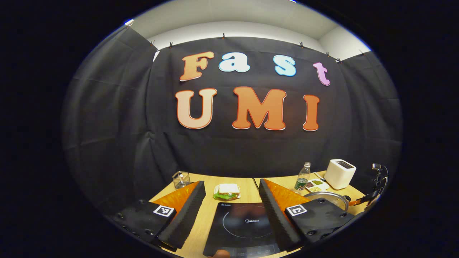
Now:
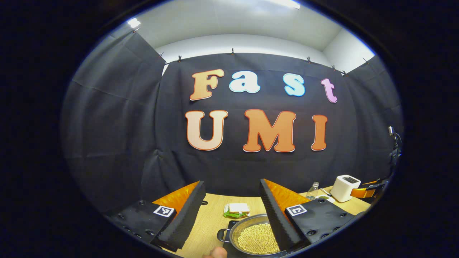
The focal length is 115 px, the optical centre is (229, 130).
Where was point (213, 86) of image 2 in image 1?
[202, 67]
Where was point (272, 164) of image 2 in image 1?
[262, 142]
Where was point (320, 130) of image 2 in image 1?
[312, 110]
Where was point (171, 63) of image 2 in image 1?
[163, 50]
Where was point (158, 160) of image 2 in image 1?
[150, 142]
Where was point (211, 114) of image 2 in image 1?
[201, 92]
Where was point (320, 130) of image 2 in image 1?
[311, 111]
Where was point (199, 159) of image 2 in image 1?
[190, 139]
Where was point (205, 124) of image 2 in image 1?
[195, 103]
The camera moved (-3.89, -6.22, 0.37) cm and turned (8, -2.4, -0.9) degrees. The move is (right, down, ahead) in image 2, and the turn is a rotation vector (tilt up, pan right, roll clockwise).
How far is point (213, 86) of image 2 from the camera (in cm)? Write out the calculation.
Match in image 1: (202, 67)
Lens distortion: too large to triangulate
Depth by eye ≈ 82.7 cm
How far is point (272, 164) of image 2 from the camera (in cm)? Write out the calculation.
Match in image 1: (262, 142)
Lens distortion: too large to triangulate
Depth by eye ≈ 69.3 cm
